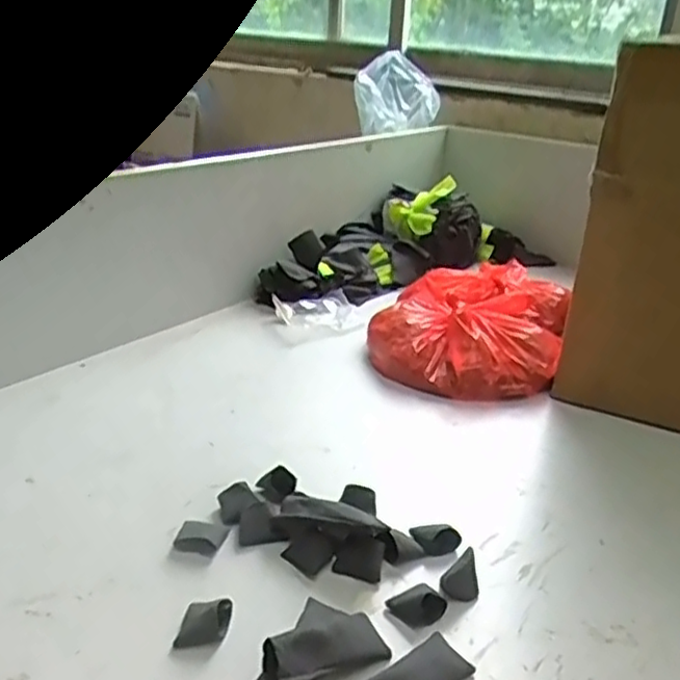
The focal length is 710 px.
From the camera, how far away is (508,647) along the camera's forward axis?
1.857ft

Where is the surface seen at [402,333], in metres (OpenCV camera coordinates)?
(0.088, -0.009, 0.990)

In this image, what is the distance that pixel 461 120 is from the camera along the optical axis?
1.55 metres

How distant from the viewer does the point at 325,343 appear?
106.0 centimetres

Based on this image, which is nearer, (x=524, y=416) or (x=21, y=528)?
(x=21, y=528)

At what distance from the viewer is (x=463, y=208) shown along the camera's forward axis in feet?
4.43

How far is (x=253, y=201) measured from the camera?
1.25 m

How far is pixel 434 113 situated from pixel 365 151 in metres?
0.24

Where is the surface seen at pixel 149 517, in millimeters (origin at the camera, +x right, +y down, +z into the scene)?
(-186, 173, 693)

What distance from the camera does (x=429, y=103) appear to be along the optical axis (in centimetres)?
148.9

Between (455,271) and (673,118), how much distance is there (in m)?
0.43

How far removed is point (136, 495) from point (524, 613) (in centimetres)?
39.5

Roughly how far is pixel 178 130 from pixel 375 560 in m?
1.75

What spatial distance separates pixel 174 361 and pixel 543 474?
51.1 centimetres

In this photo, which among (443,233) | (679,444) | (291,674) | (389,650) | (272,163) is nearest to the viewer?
(291,674)

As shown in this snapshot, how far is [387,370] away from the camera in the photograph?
3.167 ft

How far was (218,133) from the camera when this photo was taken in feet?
6.81

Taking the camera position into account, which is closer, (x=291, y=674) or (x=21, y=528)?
(x=291, y=674)

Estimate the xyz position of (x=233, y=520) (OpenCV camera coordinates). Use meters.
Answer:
(-0.103, 0.175, 0.687)

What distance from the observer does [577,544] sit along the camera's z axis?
0.69m

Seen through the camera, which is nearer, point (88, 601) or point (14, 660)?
point (14, 660)

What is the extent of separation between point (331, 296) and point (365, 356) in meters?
0.20

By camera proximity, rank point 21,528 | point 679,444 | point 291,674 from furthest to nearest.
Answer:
point 679,444
point 21,528
point 291,674
